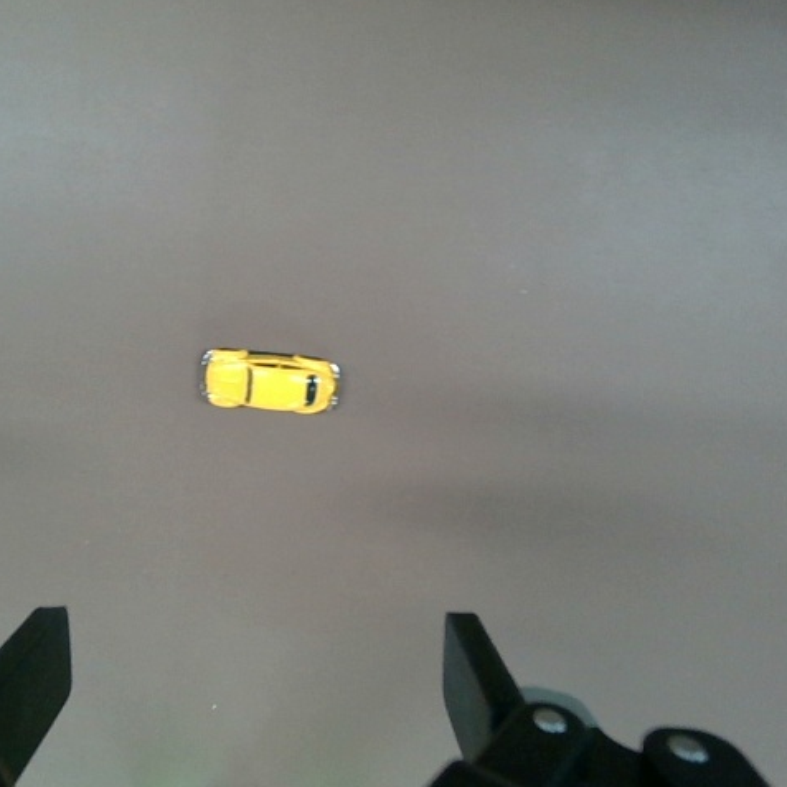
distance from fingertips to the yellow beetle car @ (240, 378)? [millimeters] about 352 mm
